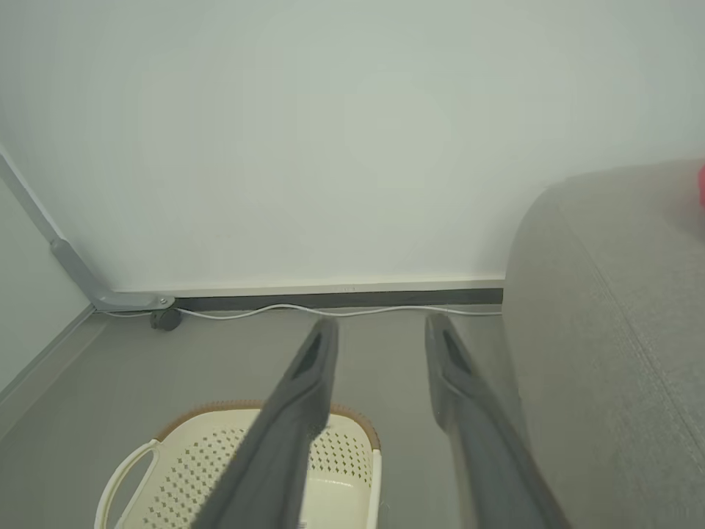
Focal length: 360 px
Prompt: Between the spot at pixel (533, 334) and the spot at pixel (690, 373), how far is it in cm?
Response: 20.0 cm.

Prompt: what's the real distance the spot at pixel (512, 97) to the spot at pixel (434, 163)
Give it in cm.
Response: 15.1 cm.

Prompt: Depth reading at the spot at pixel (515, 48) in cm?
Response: 51.3 cm.

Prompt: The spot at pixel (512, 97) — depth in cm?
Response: 54.8 cm.

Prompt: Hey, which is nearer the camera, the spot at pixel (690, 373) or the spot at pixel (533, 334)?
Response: The spot at pixel (690, 373).

